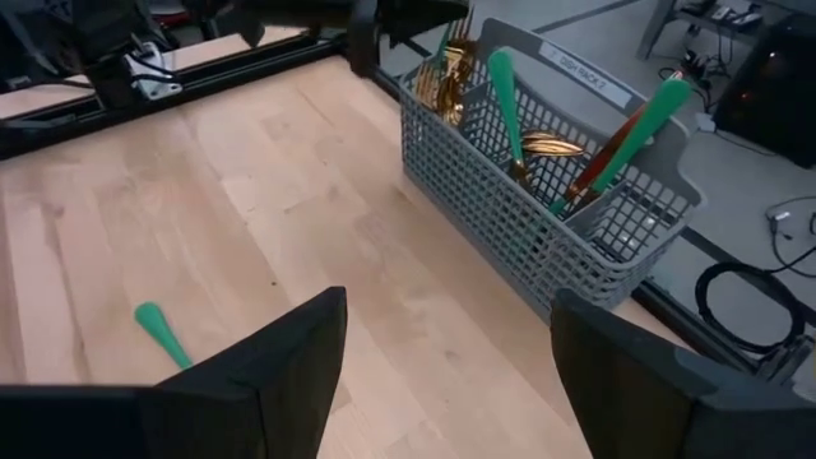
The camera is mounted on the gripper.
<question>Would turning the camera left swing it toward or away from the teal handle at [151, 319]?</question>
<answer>Toward.</answer>
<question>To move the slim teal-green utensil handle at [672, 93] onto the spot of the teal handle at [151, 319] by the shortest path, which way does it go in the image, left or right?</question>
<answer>Left.</answer>
